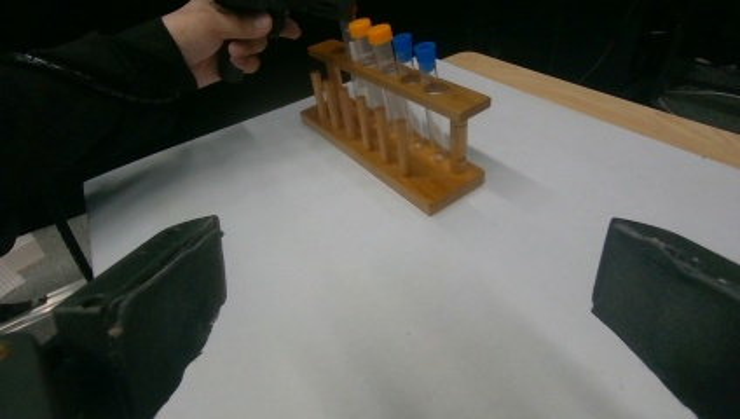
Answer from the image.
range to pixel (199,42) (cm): 35
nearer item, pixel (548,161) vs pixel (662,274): pixel (662,274)
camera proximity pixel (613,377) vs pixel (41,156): pixel (613,377)
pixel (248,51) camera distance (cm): 37
